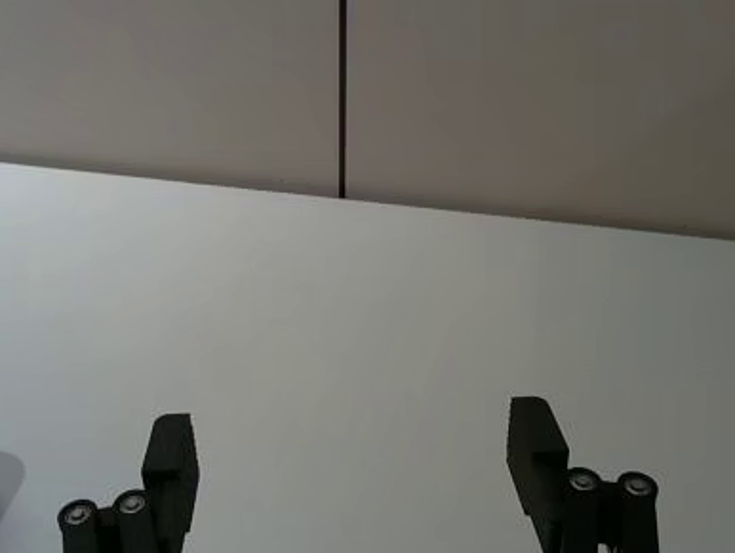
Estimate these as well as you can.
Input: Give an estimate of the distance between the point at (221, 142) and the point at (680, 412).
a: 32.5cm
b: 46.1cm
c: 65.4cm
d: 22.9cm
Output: a
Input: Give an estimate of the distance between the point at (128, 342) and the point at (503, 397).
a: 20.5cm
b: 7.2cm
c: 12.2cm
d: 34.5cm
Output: a
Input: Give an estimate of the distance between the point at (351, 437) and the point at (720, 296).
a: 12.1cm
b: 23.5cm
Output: b
